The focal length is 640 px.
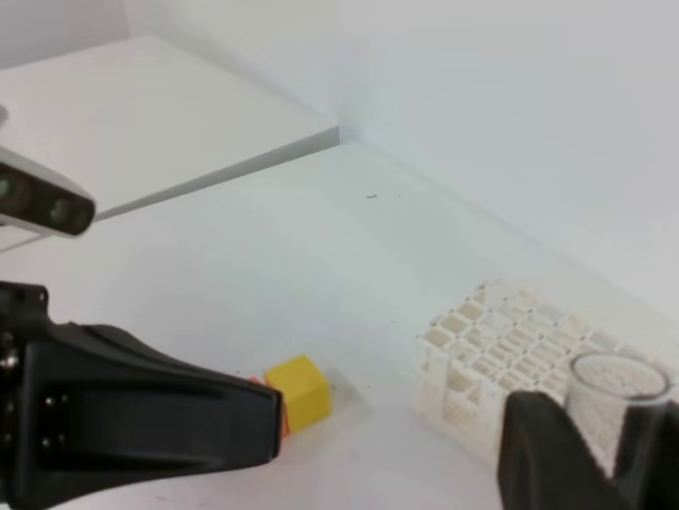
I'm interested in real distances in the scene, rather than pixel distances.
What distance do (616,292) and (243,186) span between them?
41.2 cm

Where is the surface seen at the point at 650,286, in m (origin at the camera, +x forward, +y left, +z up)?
(0.551, -0.273, -0.010)

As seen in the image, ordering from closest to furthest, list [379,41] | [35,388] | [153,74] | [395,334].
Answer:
[35,388] < [395,334] < [379,41] < [153,74]

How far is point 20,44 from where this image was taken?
1236mm

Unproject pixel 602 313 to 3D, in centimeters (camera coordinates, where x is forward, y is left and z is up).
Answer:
(54.9, -23.1, -3.4)

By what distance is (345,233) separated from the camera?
2.169 ft

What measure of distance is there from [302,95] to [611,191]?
498 millimetres

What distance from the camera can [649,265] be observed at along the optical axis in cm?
54.5

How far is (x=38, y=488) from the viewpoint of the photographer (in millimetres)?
201

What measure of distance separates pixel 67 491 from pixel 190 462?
38 mm

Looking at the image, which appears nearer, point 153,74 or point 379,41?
point 379,41

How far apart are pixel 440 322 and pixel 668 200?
0.726 ft

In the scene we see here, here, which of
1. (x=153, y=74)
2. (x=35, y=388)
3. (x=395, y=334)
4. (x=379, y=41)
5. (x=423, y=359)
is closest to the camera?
(x=35, y=388)

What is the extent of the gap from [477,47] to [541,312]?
296mm

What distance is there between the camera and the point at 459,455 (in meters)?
0.432

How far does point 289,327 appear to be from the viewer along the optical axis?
54.6 cm

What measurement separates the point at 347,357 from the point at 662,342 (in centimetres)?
25.1

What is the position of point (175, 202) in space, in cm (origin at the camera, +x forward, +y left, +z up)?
(72.6, 17.1, 8.0)

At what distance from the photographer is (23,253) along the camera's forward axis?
2.149 feet

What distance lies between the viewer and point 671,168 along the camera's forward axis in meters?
0.500

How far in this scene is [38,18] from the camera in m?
1.230

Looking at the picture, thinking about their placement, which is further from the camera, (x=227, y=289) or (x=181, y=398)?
(x=227, y=289)
